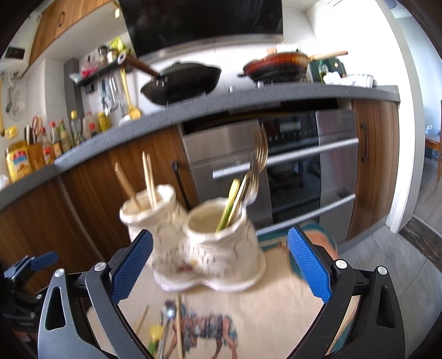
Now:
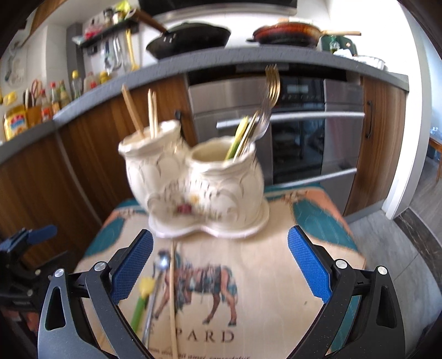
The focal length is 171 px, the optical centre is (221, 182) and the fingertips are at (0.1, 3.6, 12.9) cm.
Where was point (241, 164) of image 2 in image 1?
[233, 234]
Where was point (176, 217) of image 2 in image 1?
[178, 274]
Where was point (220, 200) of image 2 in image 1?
[217, 264]
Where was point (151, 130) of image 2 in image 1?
[149, 196]
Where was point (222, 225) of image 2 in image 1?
[221, 280]
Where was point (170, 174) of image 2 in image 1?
[170, 242]
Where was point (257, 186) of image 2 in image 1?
[251, 245]
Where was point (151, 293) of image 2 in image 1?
[161, 339]
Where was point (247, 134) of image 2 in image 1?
[240, 197]
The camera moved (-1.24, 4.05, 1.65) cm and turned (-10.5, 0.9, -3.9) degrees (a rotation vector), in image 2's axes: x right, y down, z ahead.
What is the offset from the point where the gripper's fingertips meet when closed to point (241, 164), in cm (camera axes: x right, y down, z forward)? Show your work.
In image 1: (233, 234)
Lens distortion: small
Without the rotation = (233, 234) rotated by (10.5, -0.9, 3.9) degrees = (228, 202)
Shift in y = 202 - 164 = 38 px
Pixels from centre = 202 - 182 = 20 px
Depth = (focal length · move down - pixels from centre · move ahead) / shift = (171 · 4.05 - 20 · 1.65) / 38 = (692.55 - 33) / 38 = 659.55 / 38 = 17.4 cm
Right of the camera = (x - centre x) · depth / focal length = (241 - 221) · 17.4 / 171 = 2.0 cm
Down from the camera = (y - centre y) · depth / focal length = (164 - 182) · 17.4 / 171 = -1.8 cm
Offset = (right, down, depth) - fingertips = (2.0, -1.8, 17.4) - (0.1, 3.6, 12.9) = (1.9, -5.4, 4.5) cm
If I closed now, would that point be between the fingertips? no
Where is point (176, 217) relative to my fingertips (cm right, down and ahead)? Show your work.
In image 1: (178, 274)
Lens distortion: too large to triangulate
Depth by eye ≈ 21.3 cm
Right of the camera ≈ -5.9 cm
Down from the camera ≈ 4.5 cm
Offset = (right, down, depth) - fingertips = (-5.9, 4.5, 21.3) - (0.1, 3.6, 12.9) = (-6.0, 0.9, 8.4) cm
If I closed now, would that point be between the fingertips? no
